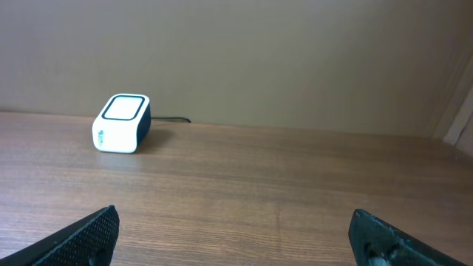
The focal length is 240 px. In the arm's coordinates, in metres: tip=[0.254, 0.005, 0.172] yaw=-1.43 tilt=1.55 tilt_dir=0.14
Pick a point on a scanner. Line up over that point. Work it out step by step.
Scanner: pixel (122, 123)
Where the gripper would land: below the picture
Error right in the picture ≈ -0.215 m
Error up in the picture ≈ 0.362 m
Picture right, in the arm's axes = (cos(yaw), sin(yaw)) = (cos(-1.43), sin(-1.43)) = (0.140, -0.990)
Picture up, in the arm's axes = (-sin(yaw), cos(yaw)) = (0.990, 0.140)
Move = error right × picture right + error up × picture up = -0.215 × (0.140, -0.990) + 0.362 × (0.990, 0.140) = (0.328, 0.264) m
New position = tip + move = (0.254, 0.005) + (0.328, 0.264) = (0.582, 0.269) m
Length of the move = √(0.328² + 0.264²) = 0.421 m
Lined up before moving (within 0.02 m)? 0.421 ≥ 0.02, so no
